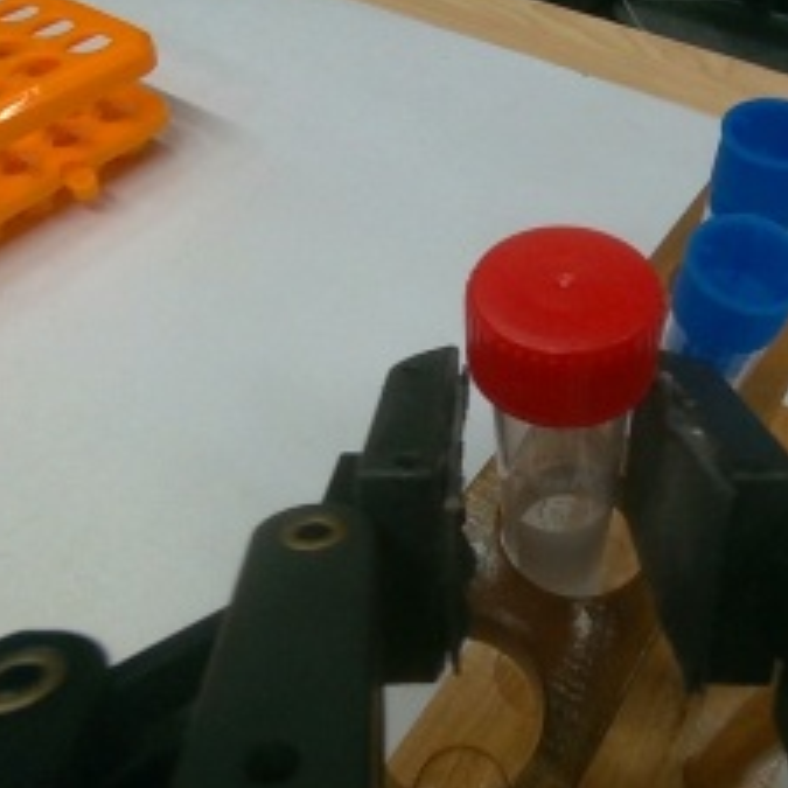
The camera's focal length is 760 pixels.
> To help a person at the camera spot the red cap seen at (562, 285), should I tell them it's right or left of the blue cap seen at (744, 285)?
left
> Measuring how far the red cap seen at (562, 285) is from the blue cap seen at (744, 285), with the tape's end hooked on the red cap seen at (562, 285), which way does the tape run across the photo: left or right?
right
